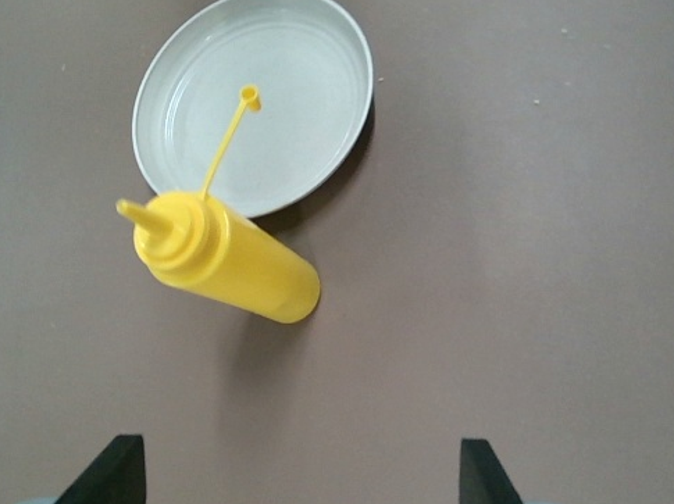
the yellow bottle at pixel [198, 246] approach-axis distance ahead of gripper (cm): 8.6
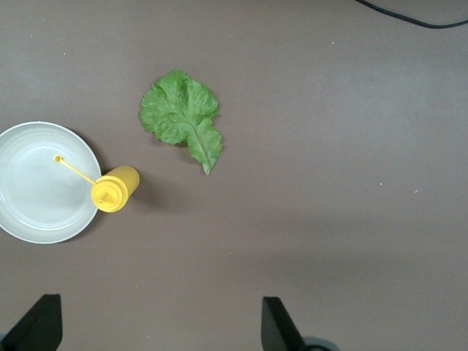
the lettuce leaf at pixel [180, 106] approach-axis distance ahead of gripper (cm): 40.2
